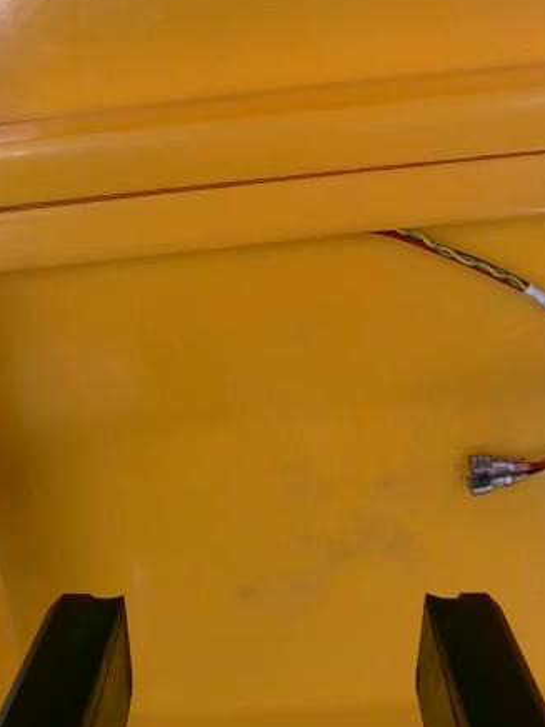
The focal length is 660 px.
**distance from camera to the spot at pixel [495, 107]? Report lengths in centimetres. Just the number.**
14.9

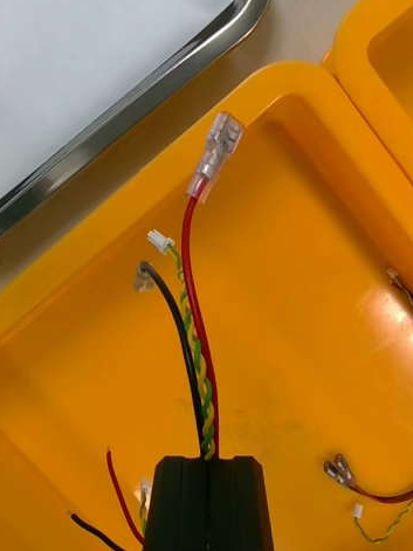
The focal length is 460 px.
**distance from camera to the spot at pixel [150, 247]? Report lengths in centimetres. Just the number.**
28.1

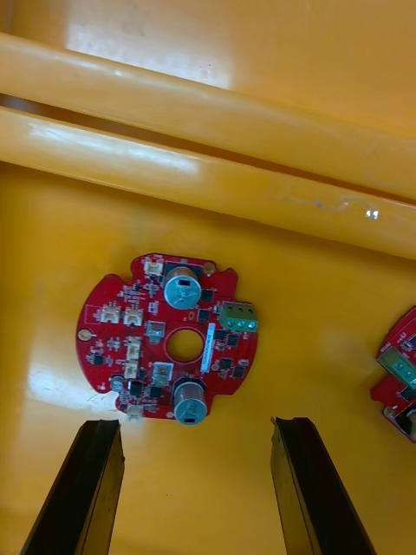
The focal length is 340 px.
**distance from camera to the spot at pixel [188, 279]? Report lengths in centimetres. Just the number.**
15.1

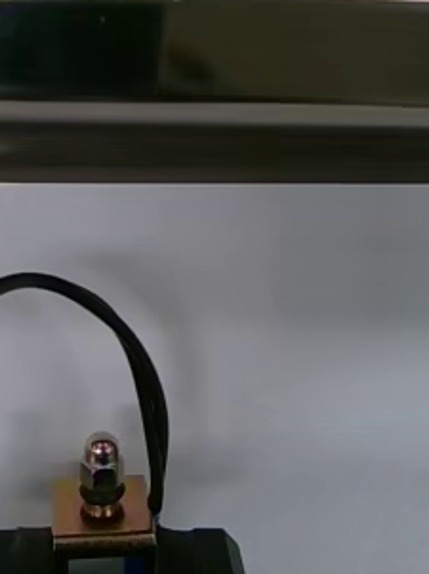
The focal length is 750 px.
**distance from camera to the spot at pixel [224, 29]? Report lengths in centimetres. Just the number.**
7.0

